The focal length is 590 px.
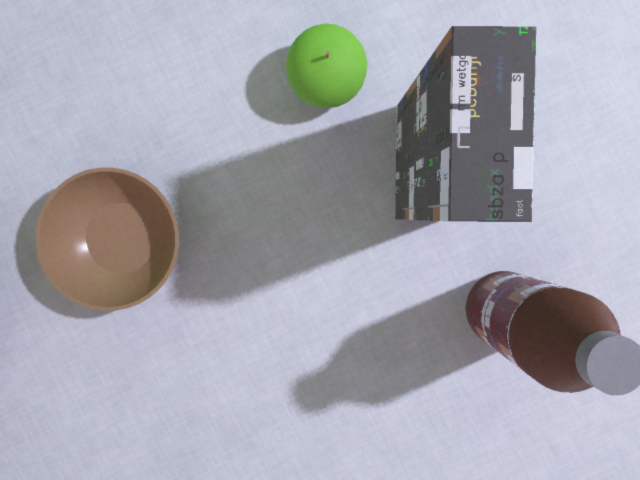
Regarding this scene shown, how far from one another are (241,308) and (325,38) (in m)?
0.22

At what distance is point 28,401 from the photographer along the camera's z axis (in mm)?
479

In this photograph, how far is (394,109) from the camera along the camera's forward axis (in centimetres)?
46.9

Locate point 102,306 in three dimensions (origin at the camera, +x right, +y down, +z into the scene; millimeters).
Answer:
(-163, 50, 441)

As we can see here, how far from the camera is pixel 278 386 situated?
18.81 inches

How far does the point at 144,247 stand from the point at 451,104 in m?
0.29

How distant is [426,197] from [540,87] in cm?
20.3

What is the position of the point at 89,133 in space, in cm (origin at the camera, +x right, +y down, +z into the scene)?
(-18.4, -8.5, 47.0)

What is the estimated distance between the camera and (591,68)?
46.7 cm

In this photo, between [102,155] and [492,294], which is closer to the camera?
[492,294]

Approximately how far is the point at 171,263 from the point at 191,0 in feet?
0.69

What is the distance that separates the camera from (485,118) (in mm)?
272

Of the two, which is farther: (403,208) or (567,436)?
(567,436)

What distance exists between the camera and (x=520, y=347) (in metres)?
0.35

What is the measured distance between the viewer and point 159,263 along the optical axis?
0.46 m

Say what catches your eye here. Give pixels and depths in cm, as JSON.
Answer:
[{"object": "bowl", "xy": [107, 239], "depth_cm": 46.9}]

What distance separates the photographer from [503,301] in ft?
1.29
